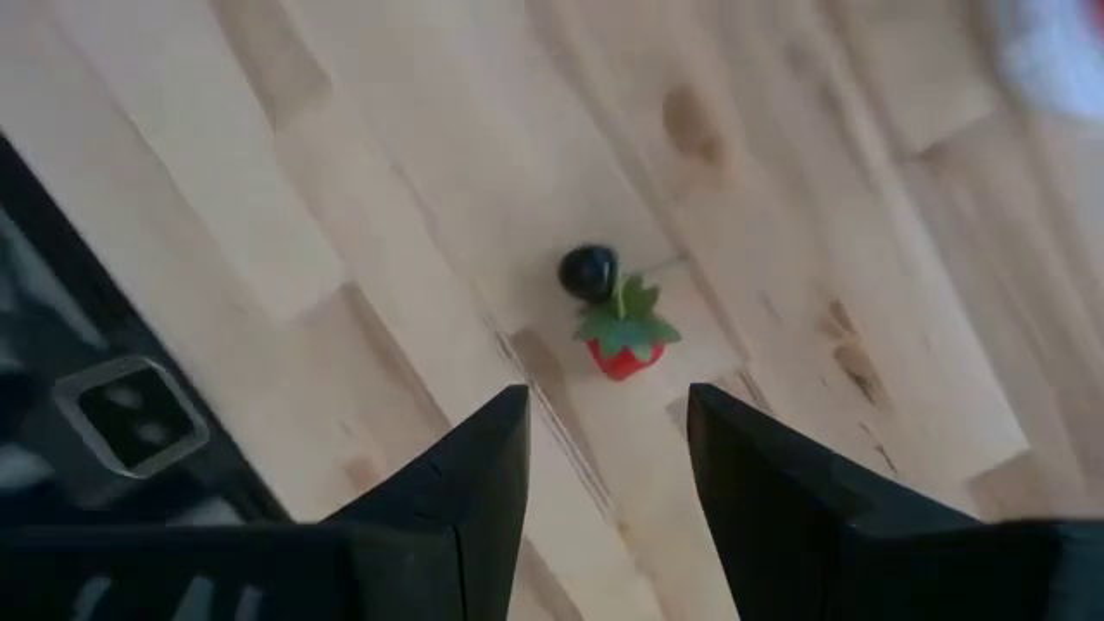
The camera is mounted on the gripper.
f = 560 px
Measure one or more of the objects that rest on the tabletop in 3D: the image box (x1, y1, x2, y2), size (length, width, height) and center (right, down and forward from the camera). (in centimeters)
red toy strawberry: [574, 276, 681, 381]; [3.8, 3.5, 2.3]; [3.2, 0.8, 23.6] cm
black round object: [559, 245, 619, 305]; [2.3, 2.3, 1.6]; [1.6, -1.5, 23.6] cm

